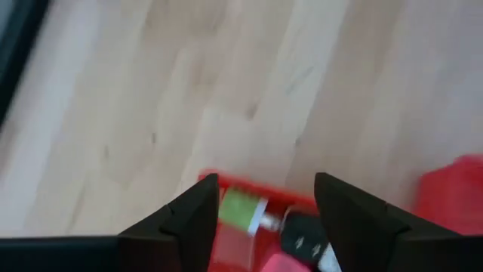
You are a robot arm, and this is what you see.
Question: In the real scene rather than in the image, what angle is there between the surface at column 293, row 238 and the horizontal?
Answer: 3°

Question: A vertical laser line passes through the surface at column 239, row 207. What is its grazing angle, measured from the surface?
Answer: 87°

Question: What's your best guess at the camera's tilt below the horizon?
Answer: 81°

